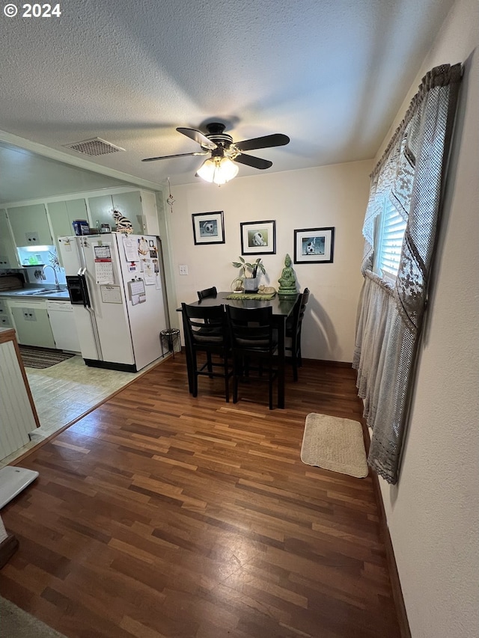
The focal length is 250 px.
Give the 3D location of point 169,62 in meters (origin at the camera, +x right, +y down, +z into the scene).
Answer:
(-0.34, -1.24, 1.19)

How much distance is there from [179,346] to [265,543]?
2922 millimetres

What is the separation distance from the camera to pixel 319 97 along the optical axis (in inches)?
59.4

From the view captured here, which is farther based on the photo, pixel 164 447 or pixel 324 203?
pixel 324 203

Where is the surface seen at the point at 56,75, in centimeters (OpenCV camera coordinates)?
(-92, -122, 124)

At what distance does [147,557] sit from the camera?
1.25 metres

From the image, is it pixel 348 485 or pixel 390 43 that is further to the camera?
pixel 348 485

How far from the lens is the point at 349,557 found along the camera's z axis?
1.23 metres

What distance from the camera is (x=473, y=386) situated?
64cm

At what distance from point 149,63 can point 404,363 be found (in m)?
1.83

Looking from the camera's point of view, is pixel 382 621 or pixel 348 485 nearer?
pixel 382 621

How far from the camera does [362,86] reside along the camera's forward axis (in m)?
1.41

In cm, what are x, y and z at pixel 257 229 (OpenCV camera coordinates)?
(23, -115, 317)

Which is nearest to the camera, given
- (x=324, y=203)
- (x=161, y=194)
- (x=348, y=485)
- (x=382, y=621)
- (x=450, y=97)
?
(x=450, y=97)

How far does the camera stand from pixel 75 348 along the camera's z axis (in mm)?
3773

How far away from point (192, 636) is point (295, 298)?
263 centimetres

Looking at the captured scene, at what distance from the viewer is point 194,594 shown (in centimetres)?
111

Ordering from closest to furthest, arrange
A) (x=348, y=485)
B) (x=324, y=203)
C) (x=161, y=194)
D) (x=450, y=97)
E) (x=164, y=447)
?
1. (x=450, y=97)
2. (x=348, y=485)
3. (x=164, y=447)
4. (x=324, y=203)
5. (x=161, y=194)

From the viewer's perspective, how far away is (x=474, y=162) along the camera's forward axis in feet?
2.26

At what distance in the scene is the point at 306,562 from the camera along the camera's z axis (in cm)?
122

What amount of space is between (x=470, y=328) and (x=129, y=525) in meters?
1.86

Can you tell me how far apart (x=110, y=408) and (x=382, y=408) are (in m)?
2.44

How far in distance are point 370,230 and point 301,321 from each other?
1402mm
